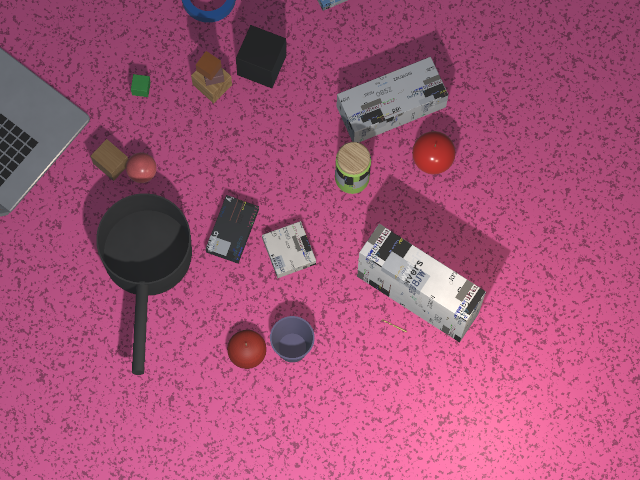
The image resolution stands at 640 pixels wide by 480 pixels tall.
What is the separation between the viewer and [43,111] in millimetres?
3949

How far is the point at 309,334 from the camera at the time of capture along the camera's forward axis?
12.450 feet

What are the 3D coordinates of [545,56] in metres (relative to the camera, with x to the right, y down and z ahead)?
(0.426, -0.347, 3.999)

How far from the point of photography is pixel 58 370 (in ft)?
12.56

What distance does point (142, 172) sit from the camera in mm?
3878

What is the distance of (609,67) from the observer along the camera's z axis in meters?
3.99

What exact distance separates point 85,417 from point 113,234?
13.54 inches

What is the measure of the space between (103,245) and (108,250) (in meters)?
0.02

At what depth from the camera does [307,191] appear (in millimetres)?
3924

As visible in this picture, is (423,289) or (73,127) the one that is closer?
(423,289)

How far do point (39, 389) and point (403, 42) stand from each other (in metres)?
0.94

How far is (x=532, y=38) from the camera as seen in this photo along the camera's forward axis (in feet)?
13.15

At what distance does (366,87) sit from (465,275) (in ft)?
1.28

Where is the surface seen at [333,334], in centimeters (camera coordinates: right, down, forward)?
(2.5, 17.2, 385.1)

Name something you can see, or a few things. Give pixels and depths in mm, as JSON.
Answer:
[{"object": "box", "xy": [392, 100], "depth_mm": 3896}, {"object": "pot", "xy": [144, 254], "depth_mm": 3885}]

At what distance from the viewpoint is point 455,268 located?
12.750ft
